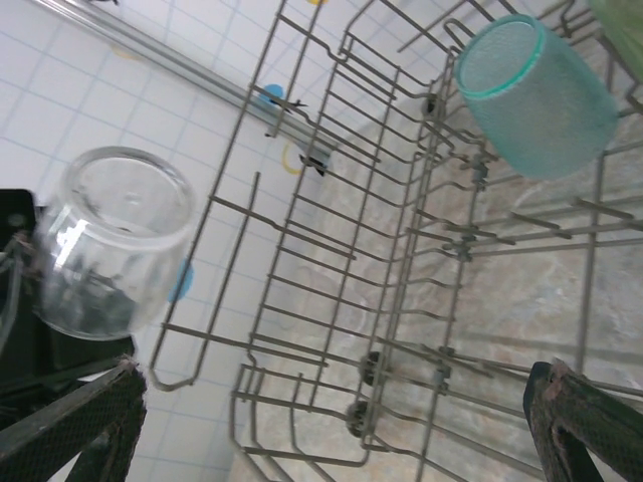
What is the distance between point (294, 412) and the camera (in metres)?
0.565

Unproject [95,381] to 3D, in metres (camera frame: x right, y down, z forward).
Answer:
(-0.048, 0.029, 0.081)

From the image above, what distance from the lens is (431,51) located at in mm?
555

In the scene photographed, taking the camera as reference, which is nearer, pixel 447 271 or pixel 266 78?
pixel 447 271

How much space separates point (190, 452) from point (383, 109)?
0.705 metres

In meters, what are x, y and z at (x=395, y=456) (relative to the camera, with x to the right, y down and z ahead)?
(0.067, 0.205, 0.372)

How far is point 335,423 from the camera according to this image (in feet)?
1.549

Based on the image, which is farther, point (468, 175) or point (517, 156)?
point (468, 175)

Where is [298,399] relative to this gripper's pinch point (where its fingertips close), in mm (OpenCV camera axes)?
(-40, 193, 472)

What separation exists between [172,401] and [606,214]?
2.286 feet

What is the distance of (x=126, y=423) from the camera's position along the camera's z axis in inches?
3.45

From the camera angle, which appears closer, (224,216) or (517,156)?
(517,156)

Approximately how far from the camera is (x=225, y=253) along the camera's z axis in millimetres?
761

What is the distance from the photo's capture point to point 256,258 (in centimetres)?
79.0

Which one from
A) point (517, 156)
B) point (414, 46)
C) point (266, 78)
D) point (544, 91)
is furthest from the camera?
point (266, 78)

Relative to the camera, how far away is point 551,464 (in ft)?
0.273

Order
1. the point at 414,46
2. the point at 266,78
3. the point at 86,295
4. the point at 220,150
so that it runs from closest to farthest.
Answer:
1. the point at 86,295
2. the point at 414,46
3. the point at 266,78
4. the point at 220,150

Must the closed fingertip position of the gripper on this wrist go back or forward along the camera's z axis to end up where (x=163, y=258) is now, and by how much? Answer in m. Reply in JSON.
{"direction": "forward", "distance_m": 0.082}

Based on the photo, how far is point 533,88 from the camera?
221 millimetres

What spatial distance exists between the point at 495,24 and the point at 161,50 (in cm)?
64.9

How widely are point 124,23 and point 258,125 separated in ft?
0.946

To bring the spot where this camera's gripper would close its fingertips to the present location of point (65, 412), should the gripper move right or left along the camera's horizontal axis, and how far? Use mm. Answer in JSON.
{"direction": "left", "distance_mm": 48}

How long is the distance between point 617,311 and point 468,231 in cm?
13.3

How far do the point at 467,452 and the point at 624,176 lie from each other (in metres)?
0.243

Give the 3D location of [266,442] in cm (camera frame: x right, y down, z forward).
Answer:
(-9.0, 30.9, 60.0)

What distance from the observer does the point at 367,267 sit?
543mm

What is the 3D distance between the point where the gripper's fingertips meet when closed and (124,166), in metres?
0.141
